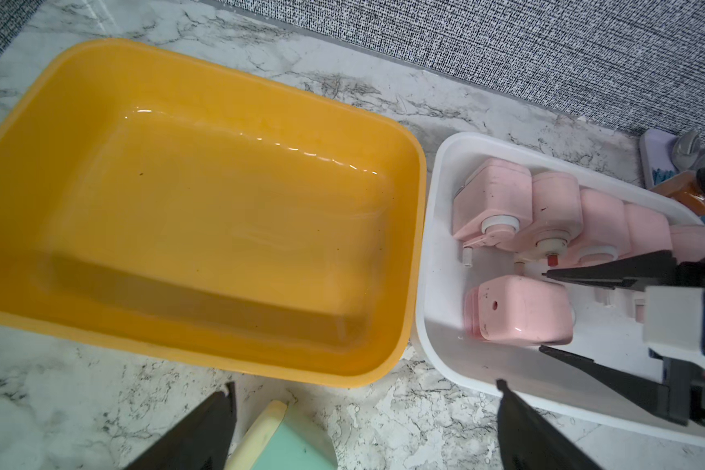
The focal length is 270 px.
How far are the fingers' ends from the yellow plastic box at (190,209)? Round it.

It's 27 centimetres.

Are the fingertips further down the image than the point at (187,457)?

No.

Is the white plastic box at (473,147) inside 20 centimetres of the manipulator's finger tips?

no

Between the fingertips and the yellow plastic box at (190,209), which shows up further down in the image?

In the image, the fingertips appear further down.

